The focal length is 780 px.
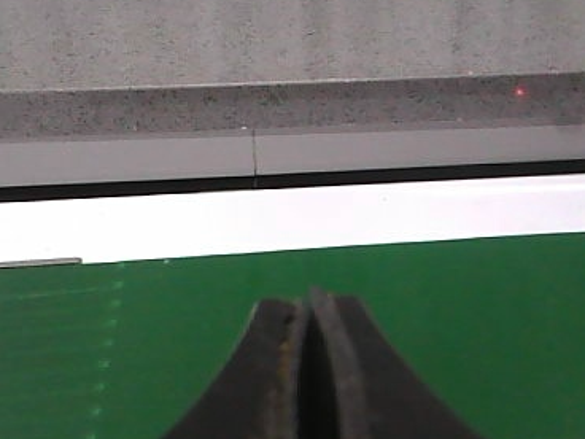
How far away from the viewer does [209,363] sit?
0.379 m

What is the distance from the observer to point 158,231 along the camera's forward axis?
590mm

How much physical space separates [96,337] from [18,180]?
27.8 centimetres

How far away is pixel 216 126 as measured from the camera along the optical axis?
602mm

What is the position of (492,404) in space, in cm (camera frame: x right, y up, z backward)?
(8.9, -8.2, -35.3)

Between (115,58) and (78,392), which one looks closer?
(78,392)

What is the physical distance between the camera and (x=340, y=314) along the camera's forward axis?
0.113m

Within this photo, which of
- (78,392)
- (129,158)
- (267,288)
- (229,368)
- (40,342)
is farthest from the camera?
(129,158)

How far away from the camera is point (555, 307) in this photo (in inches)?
15.91

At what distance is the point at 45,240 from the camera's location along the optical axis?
1.916 feet

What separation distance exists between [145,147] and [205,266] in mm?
204

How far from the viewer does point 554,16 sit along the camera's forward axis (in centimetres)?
68.7

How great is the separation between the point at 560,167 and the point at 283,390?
0.604m

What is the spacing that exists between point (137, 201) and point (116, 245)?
59 millimetres

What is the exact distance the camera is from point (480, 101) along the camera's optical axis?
598mm

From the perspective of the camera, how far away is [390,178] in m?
0.645

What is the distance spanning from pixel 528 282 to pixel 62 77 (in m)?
0.378

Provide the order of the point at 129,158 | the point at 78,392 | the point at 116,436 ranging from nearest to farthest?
the point at 116,436 → the point at 78,392 → the point at 129,158

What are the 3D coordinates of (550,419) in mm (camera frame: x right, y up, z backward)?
(112, -86, -345)

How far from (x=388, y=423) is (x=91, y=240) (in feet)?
1.722

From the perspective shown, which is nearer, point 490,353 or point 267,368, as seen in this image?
point 267,368

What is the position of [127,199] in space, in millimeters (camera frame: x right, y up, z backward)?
(-132, 16, -629)

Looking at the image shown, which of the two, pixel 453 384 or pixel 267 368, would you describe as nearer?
pixel 267 368
